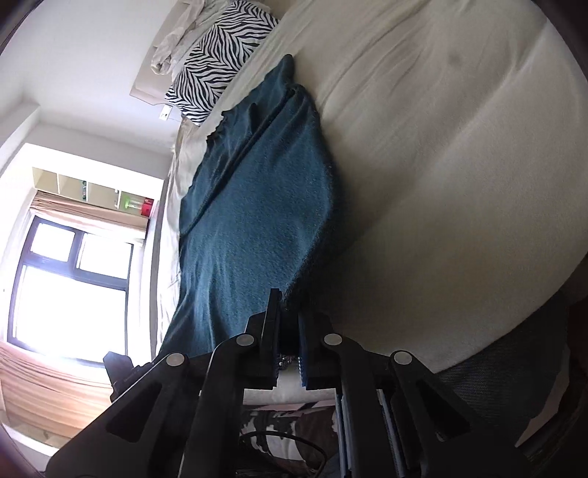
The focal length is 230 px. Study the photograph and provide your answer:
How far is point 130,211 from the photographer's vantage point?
2.253m

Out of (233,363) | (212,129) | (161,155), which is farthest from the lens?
(161,155)

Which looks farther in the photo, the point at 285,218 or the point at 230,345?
the point at 285,218

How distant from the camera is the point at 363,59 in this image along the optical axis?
0.198 m

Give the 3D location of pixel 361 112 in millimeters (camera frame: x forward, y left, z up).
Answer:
(190, -71, 120)

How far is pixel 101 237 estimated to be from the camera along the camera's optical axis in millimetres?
2093

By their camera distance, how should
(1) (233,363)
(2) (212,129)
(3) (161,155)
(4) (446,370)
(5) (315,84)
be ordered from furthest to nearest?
(3) (161,155), (2) (212,129), (5) (315,84), (4) (446,370), (1) (233,363)

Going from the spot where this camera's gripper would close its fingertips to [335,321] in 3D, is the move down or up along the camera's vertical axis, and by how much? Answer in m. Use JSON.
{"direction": "down", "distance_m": 0.030}

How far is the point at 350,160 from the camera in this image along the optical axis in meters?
0.191

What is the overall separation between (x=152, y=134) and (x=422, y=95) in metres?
2.562

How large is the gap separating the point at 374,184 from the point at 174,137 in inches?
97.90

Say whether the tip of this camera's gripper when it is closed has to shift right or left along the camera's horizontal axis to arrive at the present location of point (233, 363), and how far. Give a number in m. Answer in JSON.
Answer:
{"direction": "left", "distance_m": 0.019}

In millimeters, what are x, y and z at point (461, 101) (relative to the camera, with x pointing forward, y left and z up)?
(112, -130, 102)

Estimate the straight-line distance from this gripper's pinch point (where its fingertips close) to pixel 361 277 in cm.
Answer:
6.1

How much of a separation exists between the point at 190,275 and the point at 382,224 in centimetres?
44.2

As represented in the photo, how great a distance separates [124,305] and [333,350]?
2716mm

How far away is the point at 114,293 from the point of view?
1922mm

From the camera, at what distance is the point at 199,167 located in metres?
0.606

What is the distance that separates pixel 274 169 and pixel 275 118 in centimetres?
10.2

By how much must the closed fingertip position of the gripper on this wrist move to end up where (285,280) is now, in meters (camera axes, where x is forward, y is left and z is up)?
(0.093, 0.005, -0.008)

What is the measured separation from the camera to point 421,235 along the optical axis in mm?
130

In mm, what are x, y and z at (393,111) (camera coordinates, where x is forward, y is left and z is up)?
(162, -91, 109)

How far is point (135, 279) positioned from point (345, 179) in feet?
8.586

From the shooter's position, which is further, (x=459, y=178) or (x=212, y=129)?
(x=212, y=129)

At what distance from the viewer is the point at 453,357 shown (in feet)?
0.305

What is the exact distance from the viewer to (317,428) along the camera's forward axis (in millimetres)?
219

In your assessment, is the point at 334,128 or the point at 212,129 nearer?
the point at 334,128
